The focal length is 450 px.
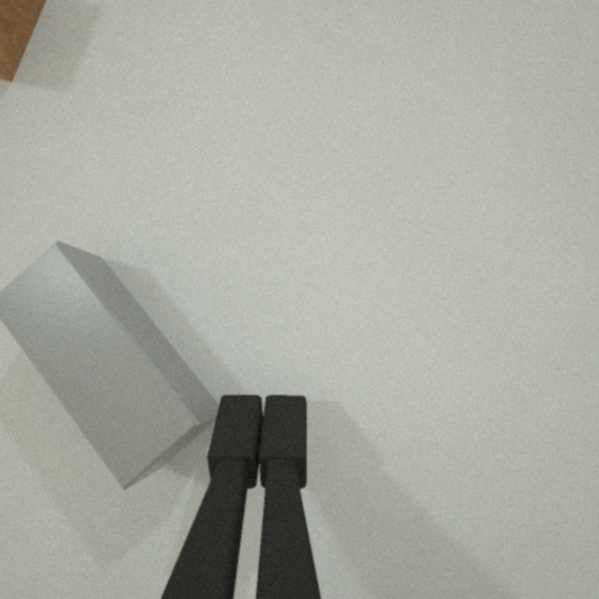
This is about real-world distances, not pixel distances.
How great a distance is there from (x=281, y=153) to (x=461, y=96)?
0.06m

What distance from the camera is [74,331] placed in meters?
0.11

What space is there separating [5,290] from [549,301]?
14.6cm

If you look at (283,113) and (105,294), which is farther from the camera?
(283,113)

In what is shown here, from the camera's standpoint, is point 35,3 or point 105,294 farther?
point 35,3

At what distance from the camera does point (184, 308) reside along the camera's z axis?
0.13 m

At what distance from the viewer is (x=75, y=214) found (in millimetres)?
142

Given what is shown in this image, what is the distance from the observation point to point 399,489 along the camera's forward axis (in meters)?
0.12

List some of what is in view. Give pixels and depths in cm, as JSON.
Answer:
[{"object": "box", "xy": [106, 362], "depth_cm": 11.1}]

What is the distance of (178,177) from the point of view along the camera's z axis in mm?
139

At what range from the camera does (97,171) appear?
143mm

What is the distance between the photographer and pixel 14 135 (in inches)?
5.82

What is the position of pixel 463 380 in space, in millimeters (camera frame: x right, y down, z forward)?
(45, 22, 123)

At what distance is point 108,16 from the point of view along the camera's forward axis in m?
0.15

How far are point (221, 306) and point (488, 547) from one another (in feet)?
0.32

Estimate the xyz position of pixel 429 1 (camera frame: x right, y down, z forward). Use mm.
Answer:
(40, -91, 137)
